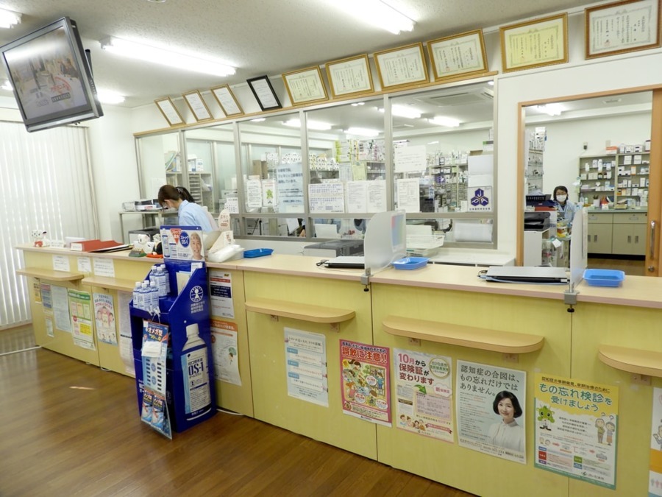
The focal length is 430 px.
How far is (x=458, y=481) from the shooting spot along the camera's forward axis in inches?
84.4

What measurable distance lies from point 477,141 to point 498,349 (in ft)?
31.2

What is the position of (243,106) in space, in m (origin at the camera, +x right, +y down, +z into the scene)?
(-1.09, -1.76, 5.38)

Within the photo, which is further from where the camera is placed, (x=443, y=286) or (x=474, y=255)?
(x=474, y=255)

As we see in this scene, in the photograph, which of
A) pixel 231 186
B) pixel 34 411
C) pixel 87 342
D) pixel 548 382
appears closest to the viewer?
pixel 548 382

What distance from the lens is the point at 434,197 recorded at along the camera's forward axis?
4270 millimetres

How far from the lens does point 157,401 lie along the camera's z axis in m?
2.75

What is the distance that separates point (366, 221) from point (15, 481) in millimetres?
3489

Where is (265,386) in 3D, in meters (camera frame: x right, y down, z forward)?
(-0.43, 0.89, 2.82)

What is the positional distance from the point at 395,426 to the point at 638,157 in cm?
891

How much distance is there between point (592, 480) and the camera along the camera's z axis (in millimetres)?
1814

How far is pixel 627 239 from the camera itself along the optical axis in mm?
8320

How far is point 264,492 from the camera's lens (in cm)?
220

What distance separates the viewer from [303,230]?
5164 mm

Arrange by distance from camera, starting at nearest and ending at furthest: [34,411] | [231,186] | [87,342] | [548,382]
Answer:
[548,382] → [34,411] → [87,342] → [231,186]

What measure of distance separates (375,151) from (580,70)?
1.91m

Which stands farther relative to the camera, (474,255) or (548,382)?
(474,255)

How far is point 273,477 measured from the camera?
7.58ft

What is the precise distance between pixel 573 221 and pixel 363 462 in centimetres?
164

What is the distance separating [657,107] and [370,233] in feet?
8.33

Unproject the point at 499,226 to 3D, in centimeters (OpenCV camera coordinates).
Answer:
(150, -20, 387)

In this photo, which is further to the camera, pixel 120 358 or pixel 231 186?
pixel 231 186

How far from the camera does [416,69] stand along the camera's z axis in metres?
3.98
